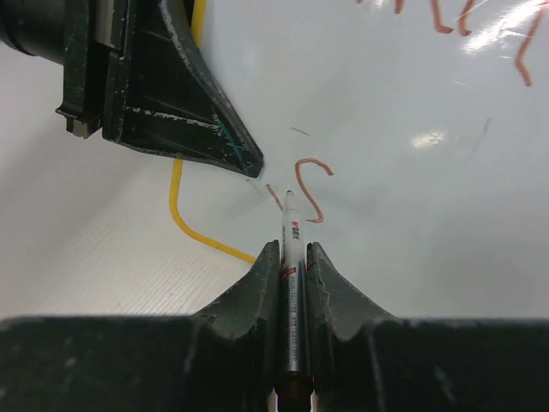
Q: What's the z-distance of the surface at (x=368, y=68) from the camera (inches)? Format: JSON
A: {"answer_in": 7}
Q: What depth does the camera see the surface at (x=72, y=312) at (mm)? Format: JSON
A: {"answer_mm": 279}
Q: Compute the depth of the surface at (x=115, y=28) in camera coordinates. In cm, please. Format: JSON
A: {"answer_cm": 17}
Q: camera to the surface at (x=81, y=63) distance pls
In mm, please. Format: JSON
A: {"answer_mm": 171}
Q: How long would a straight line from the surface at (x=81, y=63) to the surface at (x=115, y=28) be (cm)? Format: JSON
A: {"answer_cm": 2}
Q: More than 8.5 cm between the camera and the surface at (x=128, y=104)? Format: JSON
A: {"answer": true}
